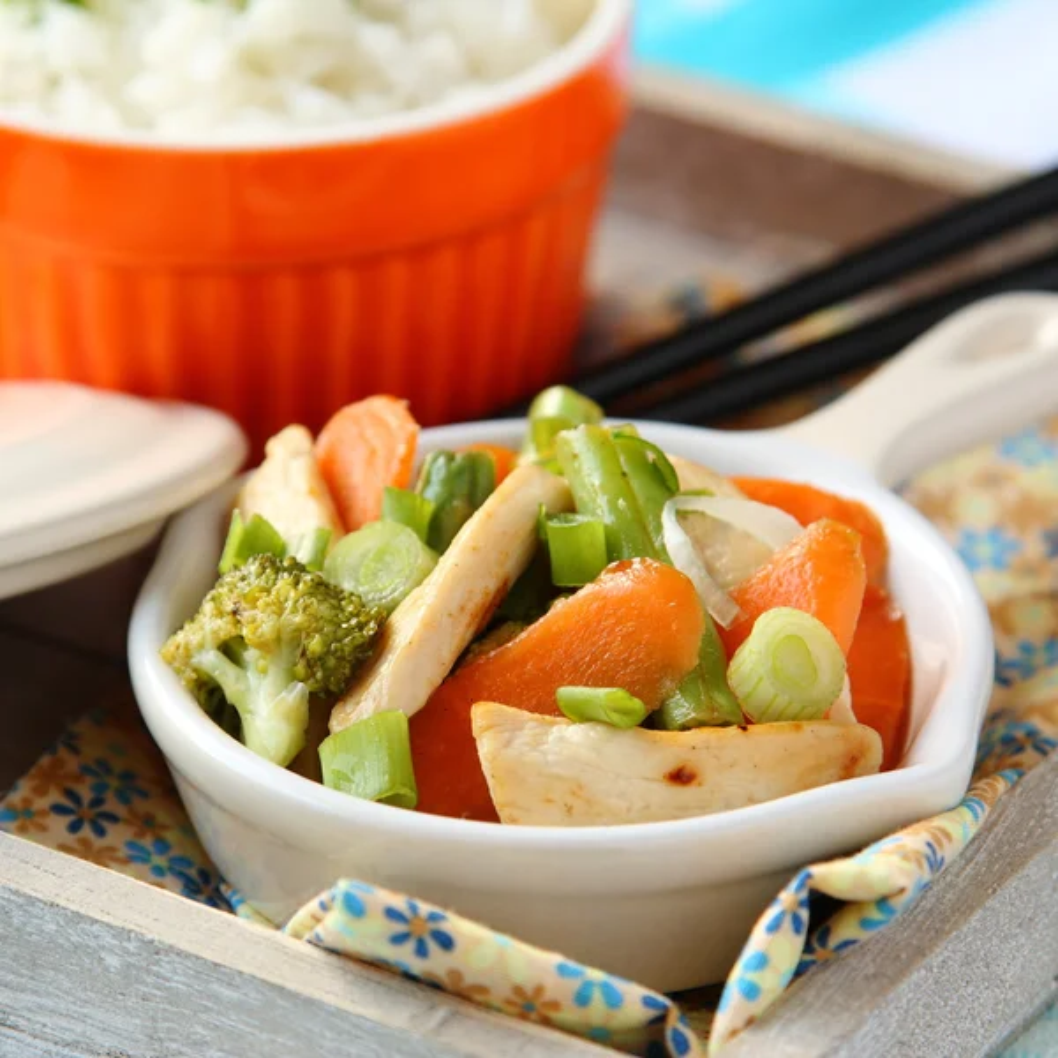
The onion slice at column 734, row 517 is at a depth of 0.43 m.
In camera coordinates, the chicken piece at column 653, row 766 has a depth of 0.38 m.
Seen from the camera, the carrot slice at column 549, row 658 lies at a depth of 0.40 m.
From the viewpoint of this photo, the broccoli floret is 0.40 m away.
